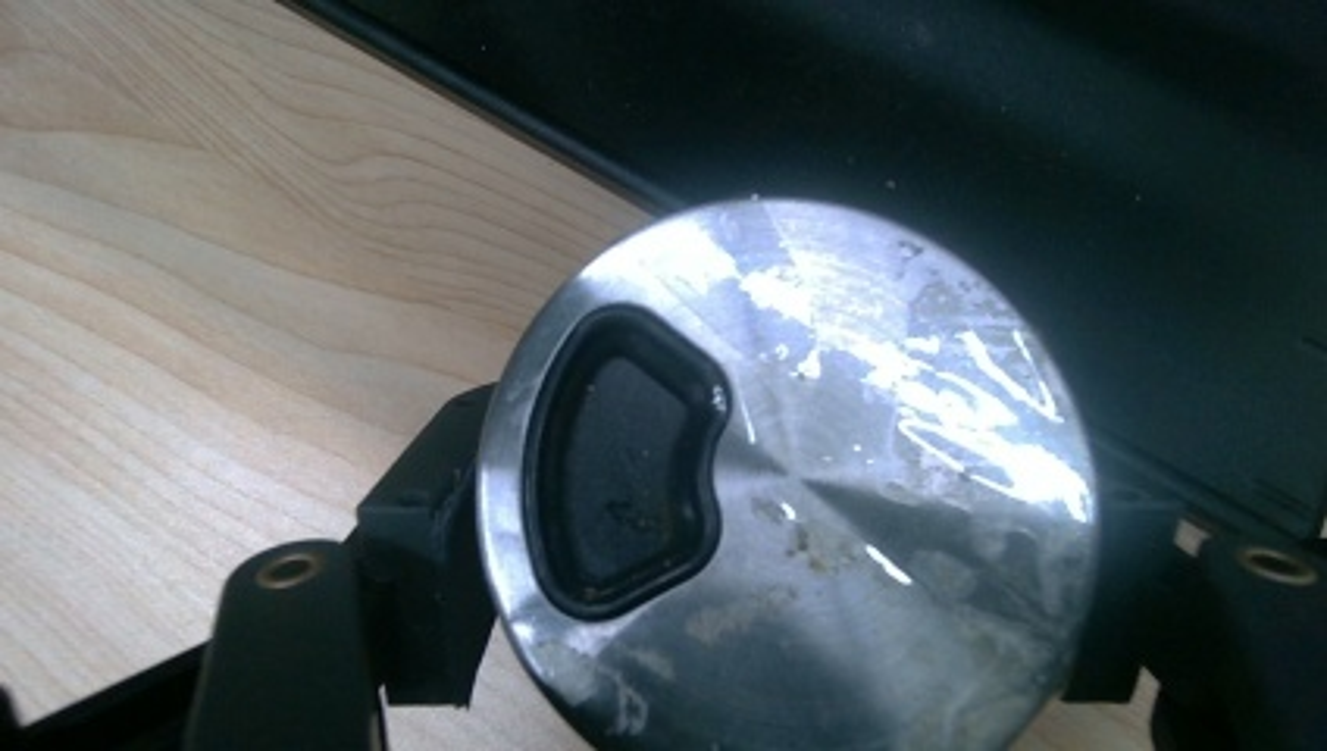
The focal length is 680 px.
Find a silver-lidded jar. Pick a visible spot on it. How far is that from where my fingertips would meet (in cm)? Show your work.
Where the fingertips would meet: at (716, 414), depth ≈ 11.2 cm
Silver-lidded jar: at (790, 502), depth ≈ 7.0 cm
Ahead = object depth - fingertip depth = 7.0 - 11.2 = -4.2 cm
Right of the fingertips ≈ 0.4 cm
Down from the fingertips ≈ 0.7 cm
Straight-line distance = sqrt(ahead^2 + right^2 + down^2) = sqrt((-4.2)^2 + 0.4^2 + 0.7^2) = 4.3 cm
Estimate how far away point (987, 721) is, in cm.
6.6
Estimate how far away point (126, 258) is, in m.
0.204
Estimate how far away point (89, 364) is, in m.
0.195
